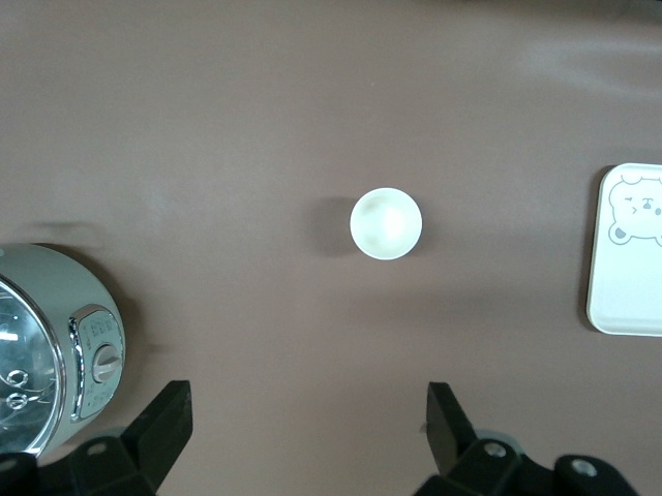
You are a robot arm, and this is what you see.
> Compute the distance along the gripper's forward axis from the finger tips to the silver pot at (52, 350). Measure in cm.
About 21.2 cm along the axis.
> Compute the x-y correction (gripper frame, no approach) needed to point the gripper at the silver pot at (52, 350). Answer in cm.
Move the gripper 26.0 cm left and 5.1 cm down.
